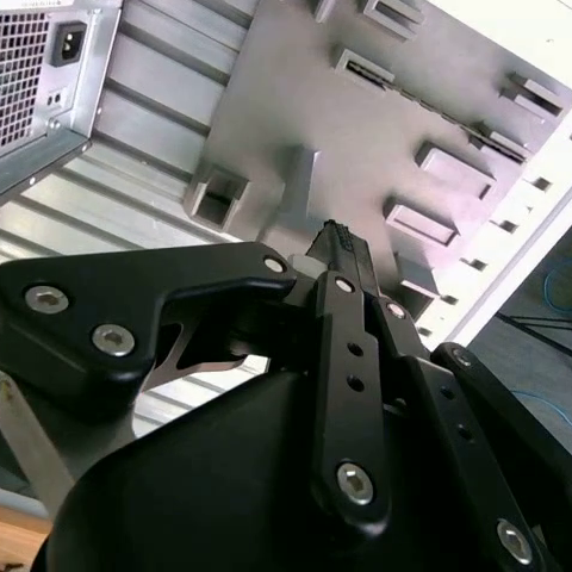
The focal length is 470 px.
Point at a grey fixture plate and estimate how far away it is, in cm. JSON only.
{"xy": [286, 101], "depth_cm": 32.5}
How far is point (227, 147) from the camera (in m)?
0.344
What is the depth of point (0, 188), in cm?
25.0
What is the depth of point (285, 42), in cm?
30.6
